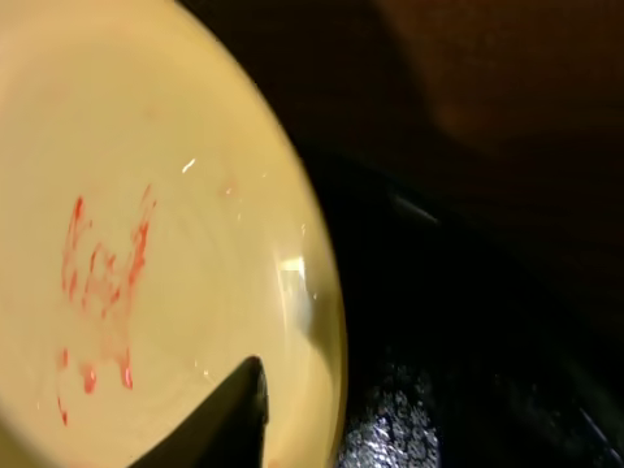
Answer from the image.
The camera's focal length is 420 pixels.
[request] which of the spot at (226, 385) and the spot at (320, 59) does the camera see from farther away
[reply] the spot at (320, 59)
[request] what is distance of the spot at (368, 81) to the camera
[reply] around 12.3 centimeters
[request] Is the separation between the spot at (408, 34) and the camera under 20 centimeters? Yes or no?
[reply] yes
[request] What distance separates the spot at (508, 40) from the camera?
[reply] around 10.7 centimeters
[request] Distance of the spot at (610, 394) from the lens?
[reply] around 9.6 centimeters
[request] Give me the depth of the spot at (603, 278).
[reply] around 9.7 centimeters
